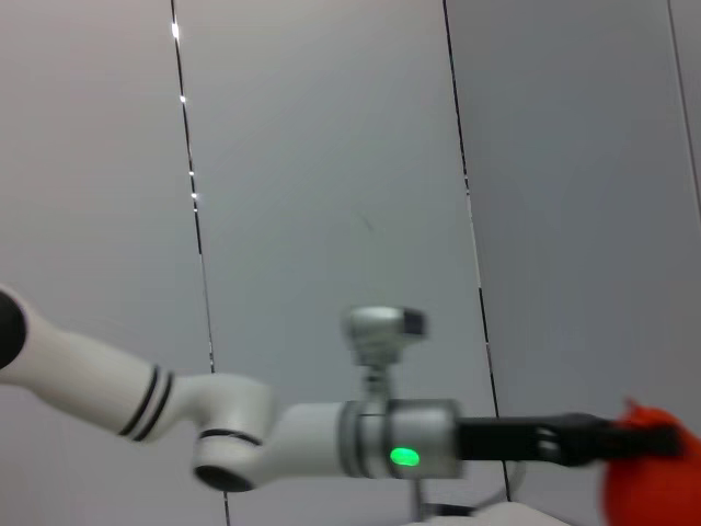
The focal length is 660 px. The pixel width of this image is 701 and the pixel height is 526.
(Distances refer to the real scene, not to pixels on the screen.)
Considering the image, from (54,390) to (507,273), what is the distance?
0.634m

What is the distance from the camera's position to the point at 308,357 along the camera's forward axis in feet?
2.984

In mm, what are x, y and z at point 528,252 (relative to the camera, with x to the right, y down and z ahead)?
(228, -16, 887)

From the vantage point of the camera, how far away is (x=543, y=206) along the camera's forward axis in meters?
0.848

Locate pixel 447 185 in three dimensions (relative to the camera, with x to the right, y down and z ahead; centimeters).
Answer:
(13.5, -11.9, 100.3)

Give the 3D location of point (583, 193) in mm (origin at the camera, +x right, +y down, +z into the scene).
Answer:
(262, -83, 777)

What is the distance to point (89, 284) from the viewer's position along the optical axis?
32.50 inches

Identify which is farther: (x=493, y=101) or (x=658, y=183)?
(x=493, y=101)

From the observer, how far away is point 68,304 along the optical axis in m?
0.815

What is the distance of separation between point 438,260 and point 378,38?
34.1 centimetres

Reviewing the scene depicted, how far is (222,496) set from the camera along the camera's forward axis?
2.810 feet

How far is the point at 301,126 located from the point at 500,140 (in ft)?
0.912

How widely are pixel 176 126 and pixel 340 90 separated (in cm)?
23.8

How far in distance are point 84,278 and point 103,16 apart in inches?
13.31

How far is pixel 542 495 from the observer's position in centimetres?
90.8

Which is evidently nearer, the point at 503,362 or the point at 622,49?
the point at 622,49

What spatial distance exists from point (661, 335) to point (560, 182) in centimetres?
22.4

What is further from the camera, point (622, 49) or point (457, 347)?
point (457, 347)

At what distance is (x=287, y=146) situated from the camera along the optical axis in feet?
3.039

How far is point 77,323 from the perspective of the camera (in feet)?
2.679

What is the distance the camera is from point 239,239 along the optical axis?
89.2 cm
